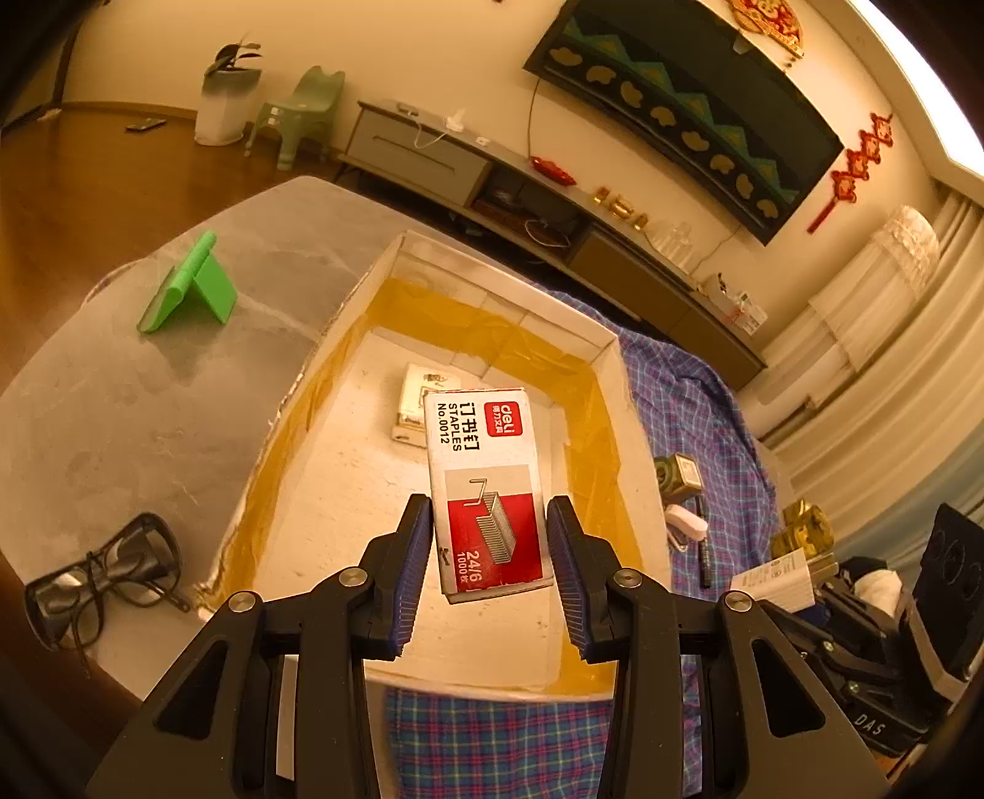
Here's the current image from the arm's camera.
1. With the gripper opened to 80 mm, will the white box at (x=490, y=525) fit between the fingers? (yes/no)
yes
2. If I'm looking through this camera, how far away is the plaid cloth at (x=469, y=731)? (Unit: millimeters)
around 189 mm
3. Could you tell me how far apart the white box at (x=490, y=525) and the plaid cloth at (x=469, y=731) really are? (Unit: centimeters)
around 19.7 cm
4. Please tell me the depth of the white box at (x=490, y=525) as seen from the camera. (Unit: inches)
around 4.6 in
